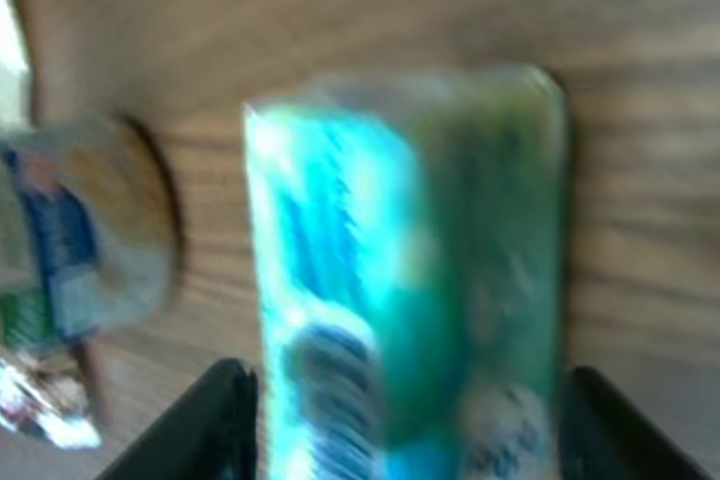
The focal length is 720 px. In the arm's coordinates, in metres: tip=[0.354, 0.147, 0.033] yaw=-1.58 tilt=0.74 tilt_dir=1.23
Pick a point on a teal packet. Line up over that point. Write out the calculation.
Teal packet: pixel (405, 165)
Going straight down, the gripper lands at: (425, 401)
Error right in the image ~ -0.001 m
Error up in the image ~ 0.032 m
Image right, in the arm's axes = (cos(yaw), sin(yaw)) = (cos(-1.58), sin(-1.58)) = (-0.009, -1.000)
Image up, in the arm's axes = (-sin(yaw), cos(yaw)) = (1.000, -0.009)
Move = error right * image right + error up * image up = -0.001 * (-0.009, -1.000) + 0.032 * (1.000, -0.009) = (0.032, 0.001) m
New position = tip + move = (0.354, 0.147) + (0.032, 0.001) = (0.386, 0.148) m
Length of the move = sqrt(0.032**2 + 0.001**2) = 0.032 m
Lined up before moving (within 0.02 m)? 0.032 >= 0.02, so no
